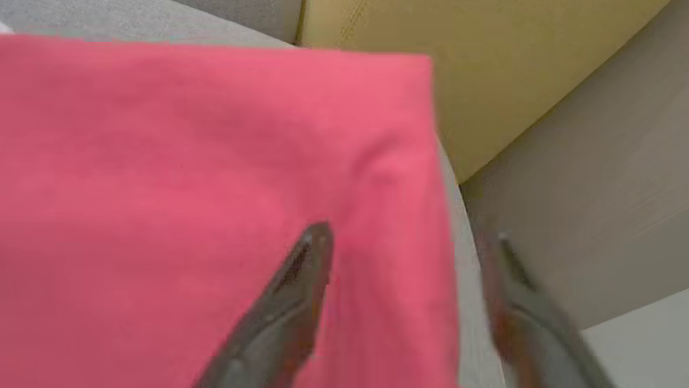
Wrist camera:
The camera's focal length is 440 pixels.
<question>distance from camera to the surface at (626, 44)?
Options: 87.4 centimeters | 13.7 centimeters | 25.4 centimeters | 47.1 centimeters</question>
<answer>47.1 centimeters</answer>
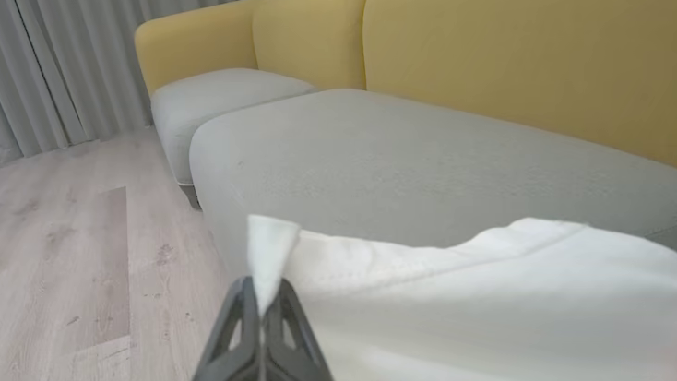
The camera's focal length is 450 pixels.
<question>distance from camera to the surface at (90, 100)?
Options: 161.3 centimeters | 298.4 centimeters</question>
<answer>298.4 centimeters</answer>
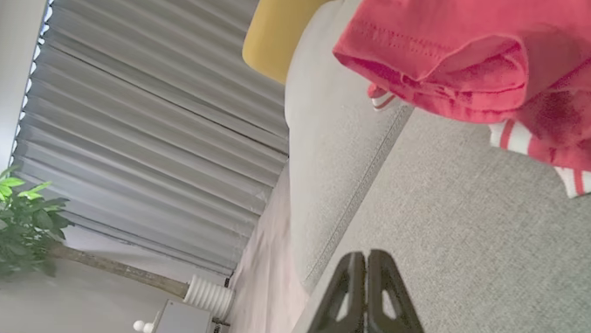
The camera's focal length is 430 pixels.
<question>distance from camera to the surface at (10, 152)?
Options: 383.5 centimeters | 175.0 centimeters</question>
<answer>383.5 centimeters</answer>
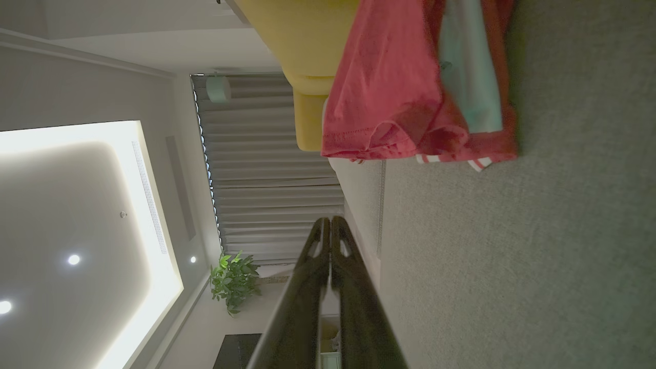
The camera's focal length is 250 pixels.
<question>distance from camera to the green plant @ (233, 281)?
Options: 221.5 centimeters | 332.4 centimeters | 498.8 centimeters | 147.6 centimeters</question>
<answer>332.4 centimeters</answer>
